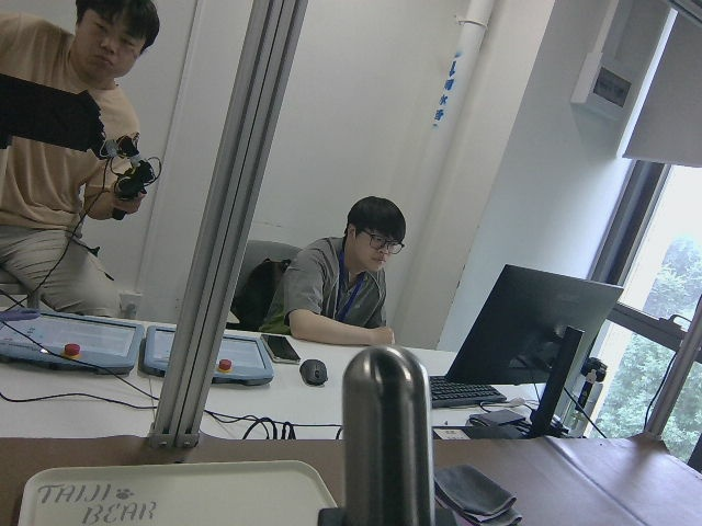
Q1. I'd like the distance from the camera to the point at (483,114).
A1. 2525 mm

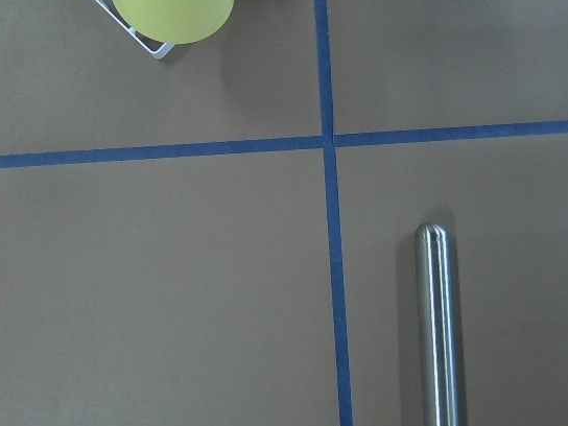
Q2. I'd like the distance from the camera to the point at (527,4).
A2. 380 mm

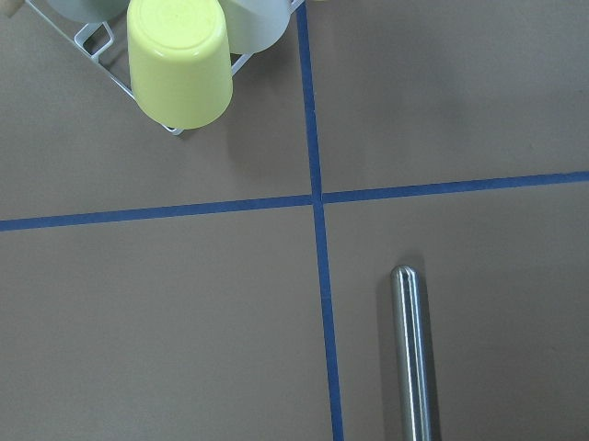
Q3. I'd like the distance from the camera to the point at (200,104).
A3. 296 mm

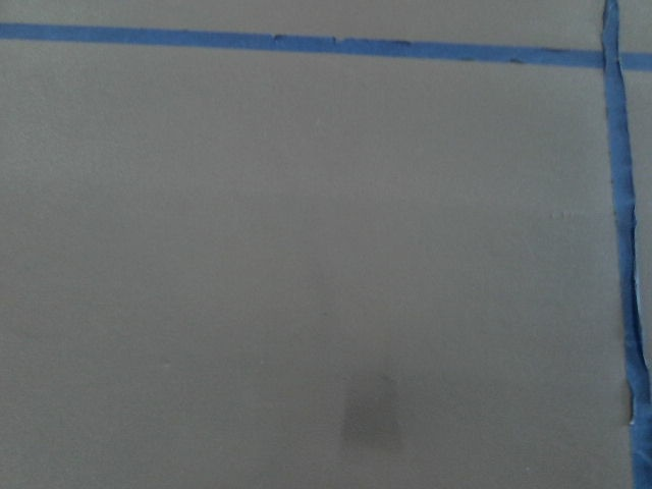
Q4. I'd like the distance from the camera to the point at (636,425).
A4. 192 mm

